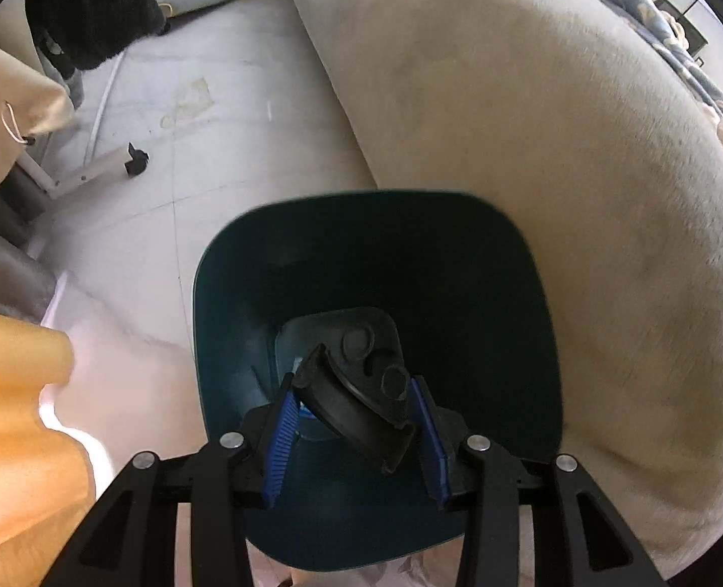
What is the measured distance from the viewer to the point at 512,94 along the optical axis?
16.2 cm

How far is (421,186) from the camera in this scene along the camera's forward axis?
299mm

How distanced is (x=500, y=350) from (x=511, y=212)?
11.5cm

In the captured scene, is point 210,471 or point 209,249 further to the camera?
point 209,249

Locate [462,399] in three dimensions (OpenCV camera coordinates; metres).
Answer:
(0.110, 0.113, 0.308)

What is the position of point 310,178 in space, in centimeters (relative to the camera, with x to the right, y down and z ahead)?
(-8.5, -19.6, 49.6)

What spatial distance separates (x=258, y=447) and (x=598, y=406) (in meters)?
0.194

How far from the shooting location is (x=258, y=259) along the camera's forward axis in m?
0.207

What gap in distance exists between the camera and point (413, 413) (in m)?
0.109

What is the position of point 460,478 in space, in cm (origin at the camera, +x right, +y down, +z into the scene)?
(2.6, 4.8, 6.7)

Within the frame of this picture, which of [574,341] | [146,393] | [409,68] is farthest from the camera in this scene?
[146,393]

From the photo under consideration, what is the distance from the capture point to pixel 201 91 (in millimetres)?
512

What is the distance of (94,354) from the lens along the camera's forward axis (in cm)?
35.8

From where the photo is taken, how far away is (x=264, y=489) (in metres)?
0.062

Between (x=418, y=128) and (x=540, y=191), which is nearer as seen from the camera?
(x=540, y=191)

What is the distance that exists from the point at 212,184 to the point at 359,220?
0.384 meters

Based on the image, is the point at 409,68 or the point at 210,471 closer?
the point at 210,471

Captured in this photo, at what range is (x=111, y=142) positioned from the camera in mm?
444

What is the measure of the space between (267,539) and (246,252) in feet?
0.586

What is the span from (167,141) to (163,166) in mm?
67

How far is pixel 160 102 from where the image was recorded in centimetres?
48.9

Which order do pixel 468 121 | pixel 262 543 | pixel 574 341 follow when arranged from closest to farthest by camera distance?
1. pixel 262 543
2. pixel 574 341
3. pixel 468 121

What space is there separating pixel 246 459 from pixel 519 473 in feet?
0.245
